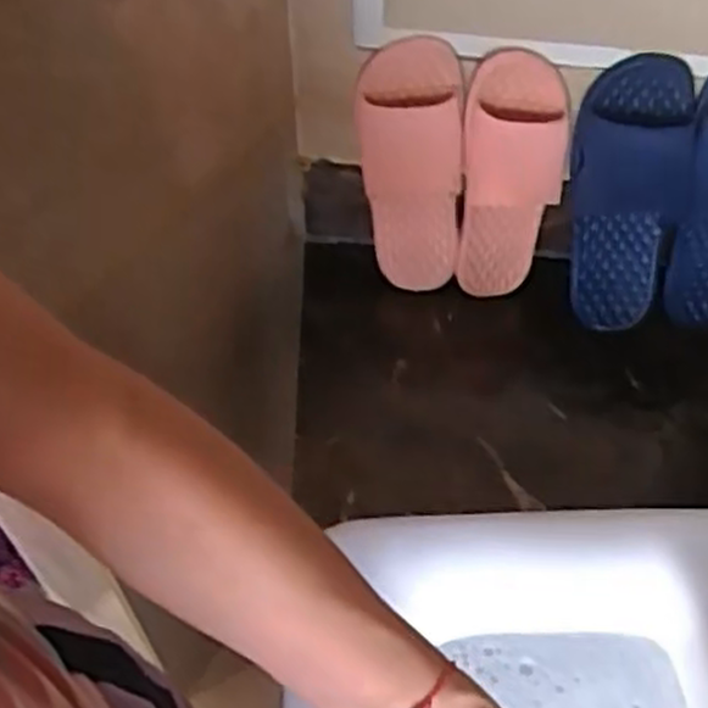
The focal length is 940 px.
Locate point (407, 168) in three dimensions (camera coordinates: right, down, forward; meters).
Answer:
(0.058, -0.187, 0.944)

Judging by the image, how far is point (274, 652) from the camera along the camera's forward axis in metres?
0.427

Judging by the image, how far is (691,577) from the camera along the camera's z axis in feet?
2.319

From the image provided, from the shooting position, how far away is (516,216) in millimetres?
919

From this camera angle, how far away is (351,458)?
88.0 cm

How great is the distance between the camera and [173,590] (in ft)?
1.394

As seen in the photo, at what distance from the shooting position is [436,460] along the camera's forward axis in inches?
34.69

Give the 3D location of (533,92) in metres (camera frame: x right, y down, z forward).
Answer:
(0.168, -0.241, 0.848)

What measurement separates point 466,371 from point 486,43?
325 mm

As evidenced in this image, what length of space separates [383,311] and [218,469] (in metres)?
0.588

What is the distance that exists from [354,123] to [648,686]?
57.7 centimetres

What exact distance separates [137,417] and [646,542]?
1.521ft

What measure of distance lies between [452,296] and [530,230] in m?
0.115

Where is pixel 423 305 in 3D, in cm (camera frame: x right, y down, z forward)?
(7.9, -5.2, 100.4)

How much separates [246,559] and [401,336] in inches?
23.00

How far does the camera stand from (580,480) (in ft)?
2.812

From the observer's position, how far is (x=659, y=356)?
0.954 m

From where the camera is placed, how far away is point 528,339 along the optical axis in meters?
0.978
